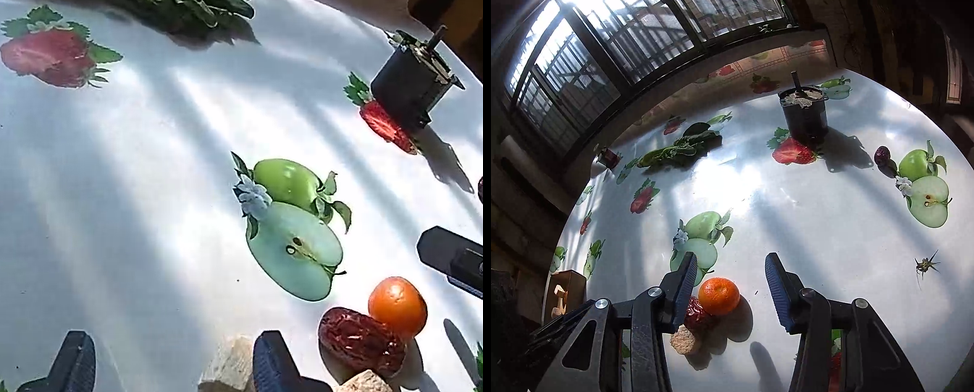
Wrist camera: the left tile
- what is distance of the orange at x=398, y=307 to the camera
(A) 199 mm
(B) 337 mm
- A
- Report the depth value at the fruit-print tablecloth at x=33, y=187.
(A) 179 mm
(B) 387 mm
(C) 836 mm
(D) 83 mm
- A
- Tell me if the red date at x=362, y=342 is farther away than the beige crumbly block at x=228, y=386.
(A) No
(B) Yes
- B
